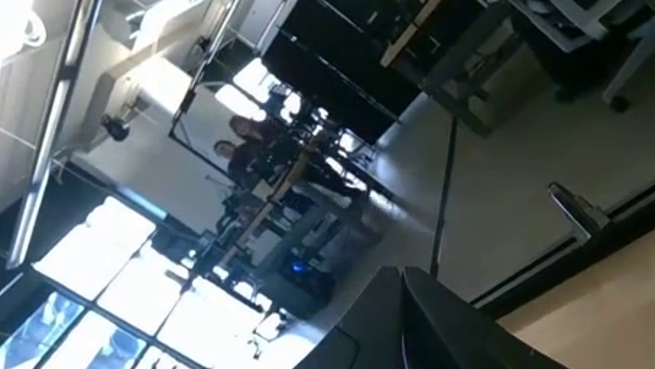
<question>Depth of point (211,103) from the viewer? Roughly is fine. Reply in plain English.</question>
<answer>Point (211,103) appears at a camera distance of 420 cm.</answer>
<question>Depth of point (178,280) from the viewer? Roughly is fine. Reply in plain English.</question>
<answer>Point (178,280) appears at a camera distance of 417 cm.</answer>
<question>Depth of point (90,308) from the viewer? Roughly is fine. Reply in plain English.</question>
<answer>Point (90,308) appears at a camera distance of 403 cm.</answer>
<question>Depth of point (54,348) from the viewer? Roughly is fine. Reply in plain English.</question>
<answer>Point (54,348) appears at a camera distance of 394 cm.</answer>
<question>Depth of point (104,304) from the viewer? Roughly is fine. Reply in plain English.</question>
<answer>Point (104,304) appears at a camera distance of 407 cm.</answer>
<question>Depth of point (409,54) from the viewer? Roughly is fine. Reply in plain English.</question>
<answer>Point (409,54) appears at a camera distance of 252 cm.</answer>
